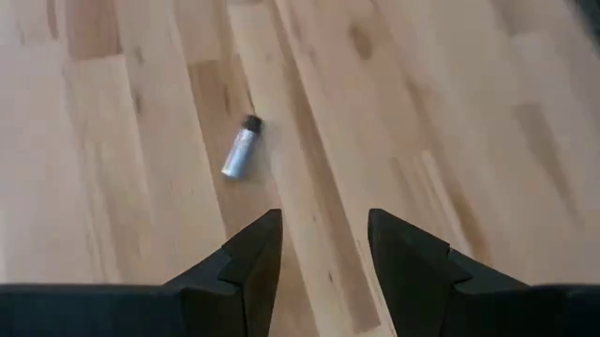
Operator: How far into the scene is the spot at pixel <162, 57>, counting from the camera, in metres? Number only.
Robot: 0.242
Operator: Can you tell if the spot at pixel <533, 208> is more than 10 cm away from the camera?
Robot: yes
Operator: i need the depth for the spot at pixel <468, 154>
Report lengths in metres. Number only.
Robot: 0.260
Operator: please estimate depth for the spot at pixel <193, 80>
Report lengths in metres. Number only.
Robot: 0.240
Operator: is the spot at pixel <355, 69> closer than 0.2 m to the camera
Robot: no
